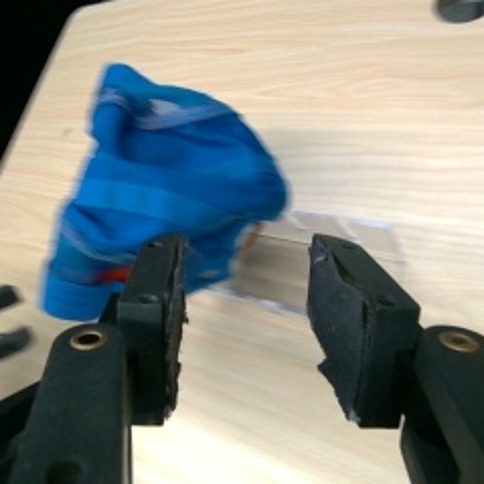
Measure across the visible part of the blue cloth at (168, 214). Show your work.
Real size ≈ 9.2 cm
Edges: (78, 187), (240, 236)
Size in pixels = sqrt((240 - 78)^2 + (236 - 187)^2) = 169 px
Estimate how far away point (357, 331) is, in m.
0.078
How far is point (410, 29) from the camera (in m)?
0.379
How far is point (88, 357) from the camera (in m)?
0.066
